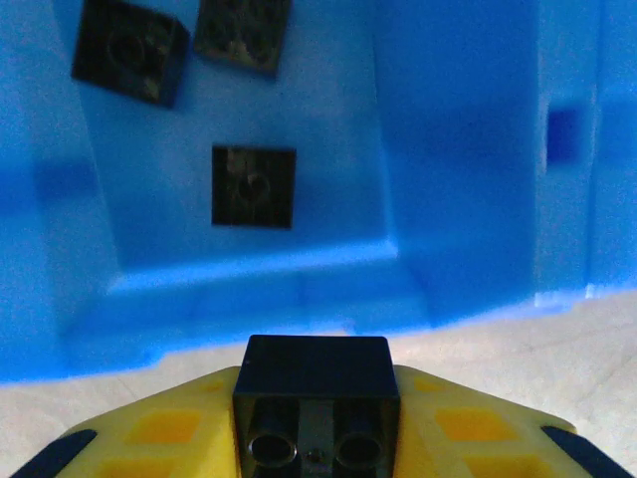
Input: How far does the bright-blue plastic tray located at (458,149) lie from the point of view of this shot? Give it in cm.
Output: 10.4 cm
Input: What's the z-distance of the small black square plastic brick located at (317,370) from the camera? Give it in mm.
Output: 78 mm
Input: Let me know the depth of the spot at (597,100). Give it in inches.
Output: 2.7 in
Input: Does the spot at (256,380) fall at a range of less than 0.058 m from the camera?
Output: No
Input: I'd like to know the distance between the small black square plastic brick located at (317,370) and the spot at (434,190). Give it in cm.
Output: 7.2 cm
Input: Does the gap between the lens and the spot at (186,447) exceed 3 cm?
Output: Yes
